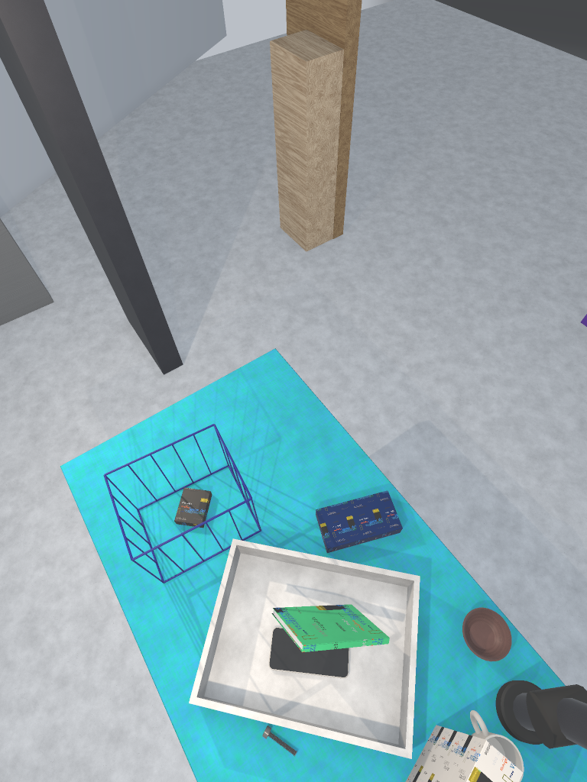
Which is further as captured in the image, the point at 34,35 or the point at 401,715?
the point at 34,35

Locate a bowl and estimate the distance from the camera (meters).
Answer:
[487, 634], 0.933 meters

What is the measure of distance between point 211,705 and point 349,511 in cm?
46.3

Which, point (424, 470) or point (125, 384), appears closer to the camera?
point (424, 470)

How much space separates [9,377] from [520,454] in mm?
2356

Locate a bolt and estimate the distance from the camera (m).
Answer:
[278,741], 0.838 m

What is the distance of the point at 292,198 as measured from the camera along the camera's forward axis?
244.3 cm

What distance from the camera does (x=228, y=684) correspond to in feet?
2.943

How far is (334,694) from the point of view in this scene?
88.4 cm

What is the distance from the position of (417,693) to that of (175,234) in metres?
2.584

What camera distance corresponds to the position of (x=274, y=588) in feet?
3.255

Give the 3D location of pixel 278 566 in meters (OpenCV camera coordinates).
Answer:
(-0.034, 0.394, 1.017)

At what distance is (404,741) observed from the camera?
2.603ft

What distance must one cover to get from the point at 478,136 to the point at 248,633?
3581 millimetres

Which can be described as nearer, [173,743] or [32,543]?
[173,743]

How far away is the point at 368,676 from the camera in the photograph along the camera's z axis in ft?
2.950

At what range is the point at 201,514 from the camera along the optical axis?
1.064m

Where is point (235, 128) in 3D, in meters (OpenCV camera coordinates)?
(-0.438, -1.968, 3.393)

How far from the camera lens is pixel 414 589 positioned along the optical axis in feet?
3.009
